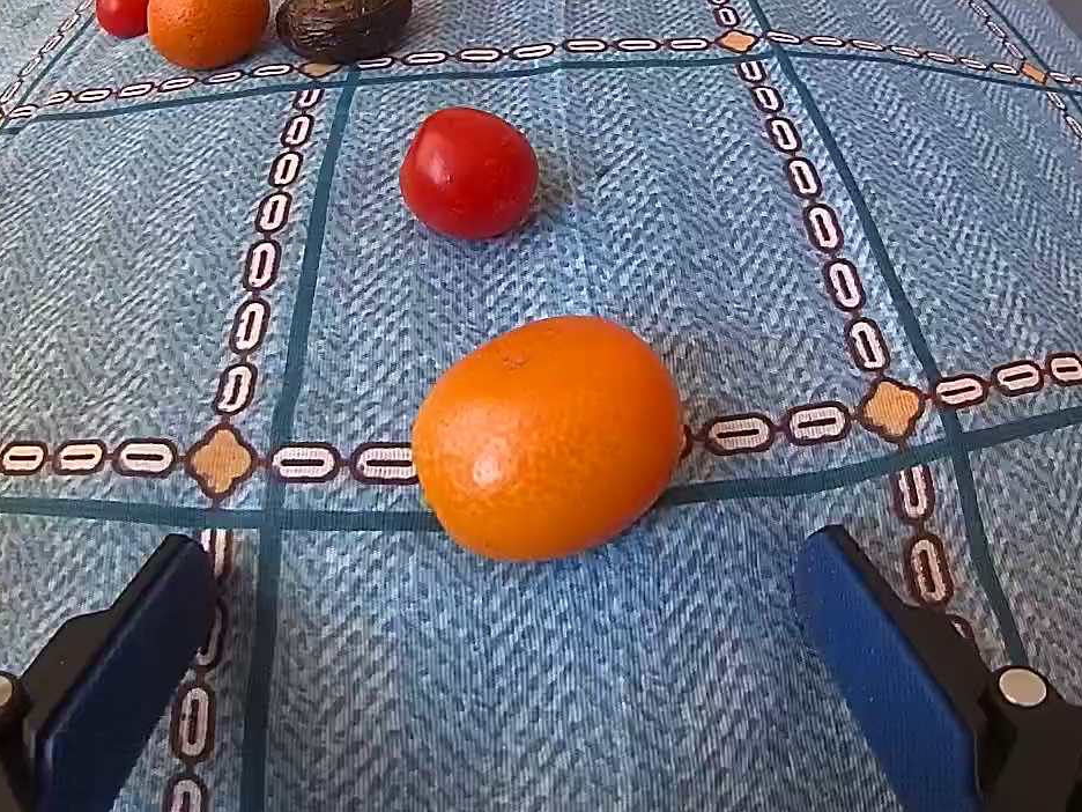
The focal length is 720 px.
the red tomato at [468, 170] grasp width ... 2.7 cm.
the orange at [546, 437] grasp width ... 4.0 cm.
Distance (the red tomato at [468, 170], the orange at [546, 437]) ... 6.6 cm.
